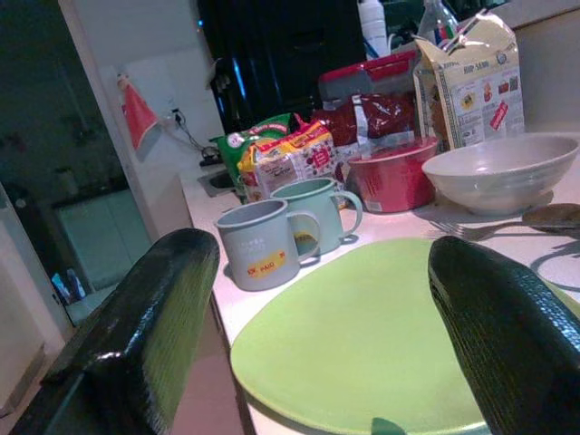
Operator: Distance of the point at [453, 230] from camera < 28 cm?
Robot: No.
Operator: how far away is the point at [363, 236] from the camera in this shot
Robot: 46.1 cm.
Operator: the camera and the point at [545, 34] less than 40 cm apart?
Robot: No.
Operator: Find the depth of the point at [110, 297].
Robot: 6.7 cm.
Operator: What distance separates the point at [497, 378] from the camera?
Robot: 7.0 cm.
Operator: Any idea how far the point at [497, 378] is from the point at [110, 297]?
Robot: 7.4 cm.
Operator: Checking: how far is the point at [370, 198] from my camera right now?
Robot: 52.0 cm.
